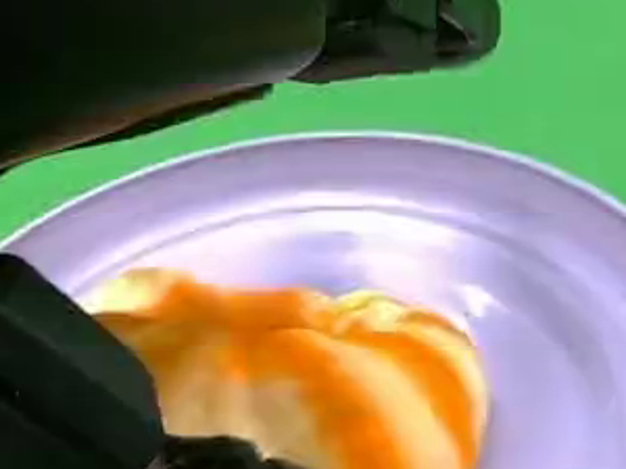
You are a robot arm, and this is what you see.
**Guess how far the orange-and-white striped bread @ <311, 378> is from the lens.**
The depth is 0.145 metres.

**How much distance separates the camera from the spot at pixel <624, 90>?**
0.334 metres.

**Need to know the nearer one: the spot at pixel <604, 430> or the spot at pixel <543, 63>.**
the spot at pixel <604, 430>

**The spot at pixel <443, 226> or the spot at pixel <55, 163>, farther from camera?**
Looks like the spot at pixel <55, 163>.

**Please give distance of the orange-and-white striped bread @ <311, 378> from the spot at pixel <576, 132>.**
0.203 metres or so.

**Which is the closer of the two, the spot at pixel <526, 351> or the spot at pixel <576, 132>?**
Pretty sure it's the spot at pixel <526, 351>.

